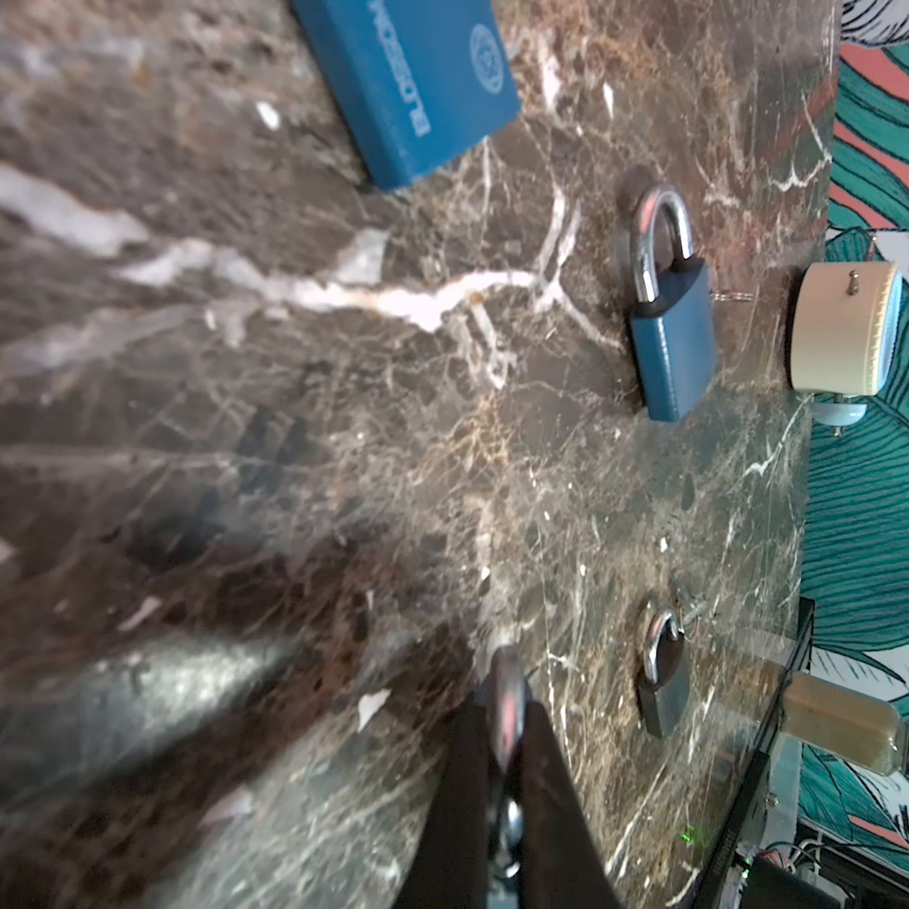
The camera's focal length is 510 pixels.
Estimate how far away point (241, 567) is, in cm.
8.3
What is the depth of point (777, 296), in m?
0.320
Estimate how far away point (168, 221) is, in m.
0.070
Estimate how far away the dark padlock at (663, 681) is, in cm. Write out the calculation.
Real span ≈ 5.3 cm
Endpoints: (663, 610), (663, 737)
Apparent span = 737 − 610 = 127 px
Depth = focal length × real span / apparent span = 510 × 5.3 / 127 = 21.3 cm
